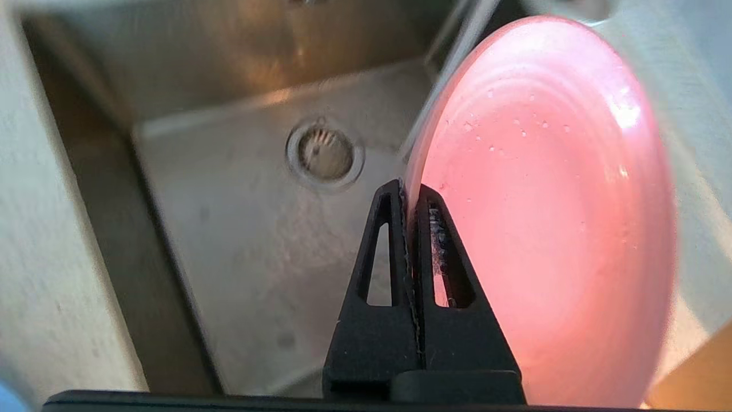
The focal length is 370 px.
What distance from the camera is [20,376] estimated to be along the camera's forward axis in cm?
20.9

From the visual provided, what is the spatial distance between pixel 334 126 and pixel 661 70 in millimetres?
421

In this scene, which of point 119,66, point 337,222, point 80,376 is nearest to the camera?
point 80,376

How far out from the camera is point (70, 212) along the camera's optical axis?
23.8 cm

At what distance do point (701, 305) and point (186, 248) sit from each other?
0.570 metres

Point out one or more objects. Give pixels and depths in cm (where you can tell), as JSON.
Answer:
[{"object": "plate", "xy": [549, 217]}, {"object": "drain strainer", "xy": [325, 153], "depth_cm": 53.4}]

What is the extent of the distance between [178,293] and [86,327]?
0.205 metres

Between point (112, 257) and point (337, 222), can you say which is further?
point (337, 222)

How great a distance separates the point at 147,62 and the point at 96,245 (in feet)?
0.761

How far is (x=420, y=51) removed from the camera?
0.605 metres

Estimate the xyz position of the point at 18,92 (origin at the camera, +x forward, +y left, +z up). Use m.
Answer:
(0.256, 0.243, 0.082)

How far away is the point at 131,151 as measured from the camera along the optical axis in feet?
1.445

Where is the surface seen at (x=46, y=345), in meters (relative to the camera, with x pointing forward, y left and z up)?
(0.216, 0.189, -0.079)

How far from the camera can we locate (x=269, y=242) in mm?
479

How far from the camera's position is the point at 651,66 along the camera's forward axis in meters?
0.449

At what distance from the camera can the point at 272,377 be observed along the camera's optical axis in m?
0.442

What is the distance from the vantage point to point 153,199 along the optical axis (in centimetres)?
44.1

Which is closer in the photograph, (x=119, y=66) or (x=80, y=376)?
(x=80, y=376)
